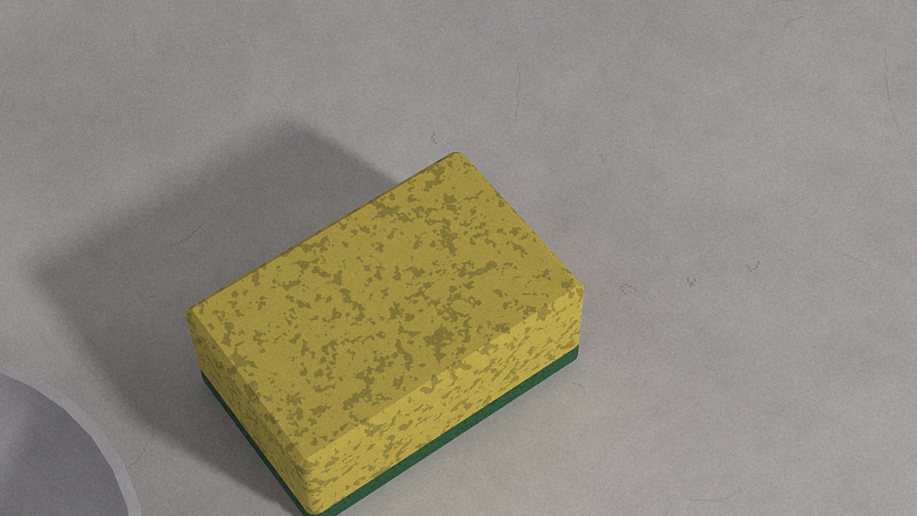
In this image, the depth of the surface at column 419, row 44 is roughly 54.2 cm.
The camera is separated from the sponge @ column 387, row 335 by 44.3 cm.
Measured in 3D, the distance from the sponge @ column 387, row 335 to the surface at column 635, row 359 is 7.6 cm.
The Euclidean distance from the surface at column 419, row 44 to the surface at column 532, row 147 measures 5.2 cm.
